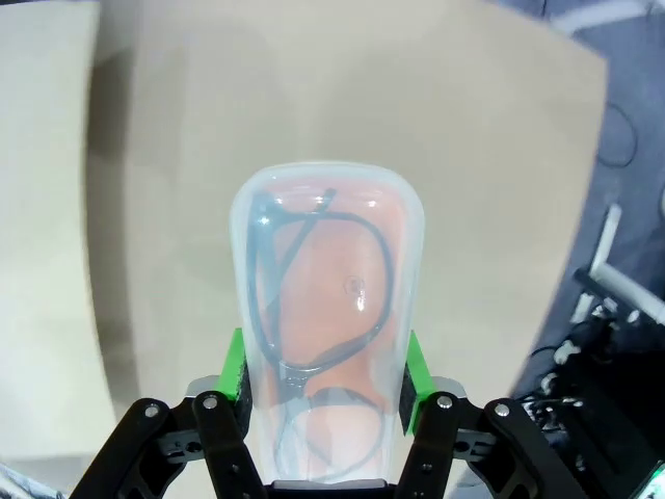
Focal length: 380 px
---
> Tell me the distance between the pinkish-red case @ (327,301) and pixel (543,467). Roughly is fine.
82 millimetres
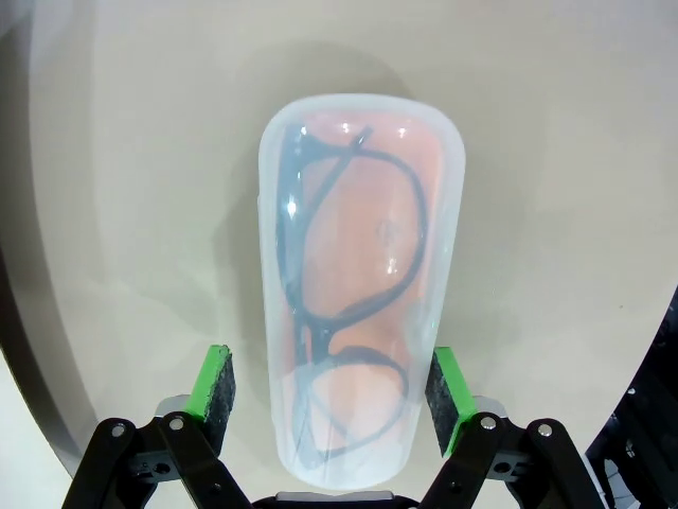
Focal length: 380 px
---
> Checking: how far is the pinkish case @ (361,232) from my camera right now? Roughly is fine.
114 millimetres
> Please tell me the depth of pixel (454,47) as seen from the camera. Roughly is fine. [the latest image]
113 millimetres
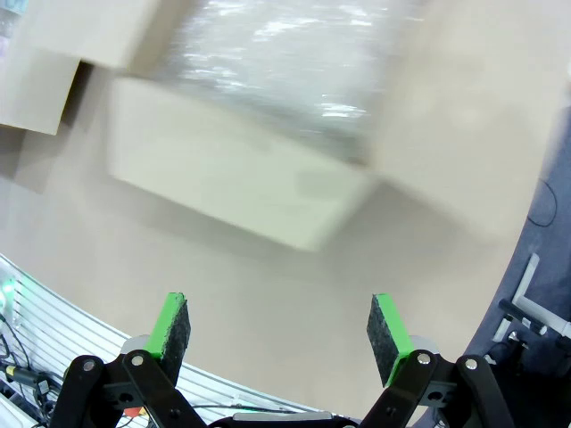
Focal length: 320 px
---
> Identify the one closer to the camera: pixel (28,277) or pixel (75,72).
Pixel (75,72)
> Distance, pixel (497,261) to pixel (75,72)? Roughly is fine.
669 millimetres
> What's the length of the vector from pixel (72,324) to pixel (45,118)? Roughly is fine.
472 millimetres
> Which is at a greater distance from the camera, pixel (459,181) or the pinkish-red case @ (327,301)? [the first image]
Pixel (459,181)
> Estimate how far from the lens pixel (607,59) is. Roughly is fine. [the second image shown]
110 millimetres
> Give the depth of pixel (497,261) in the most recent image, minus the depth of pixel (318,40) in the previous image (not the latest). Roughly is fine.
301 millimetres
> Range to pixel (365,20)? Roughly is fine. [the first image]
190 millimetres
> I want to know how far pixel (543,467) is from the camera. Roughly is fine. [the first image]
73 millimetres
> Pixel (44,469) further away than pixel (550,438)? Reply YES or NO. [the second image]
YES
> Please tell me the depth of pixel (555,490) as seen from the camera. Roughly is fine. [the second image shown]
70 millimetres
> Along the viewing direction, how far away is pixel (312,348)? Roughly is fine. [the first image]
125 millimetres
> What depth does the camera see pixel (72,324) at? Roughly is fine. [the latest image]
587 millimetres
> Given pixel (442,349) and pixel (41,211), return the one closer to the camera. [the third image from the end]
Pixel (41,211)
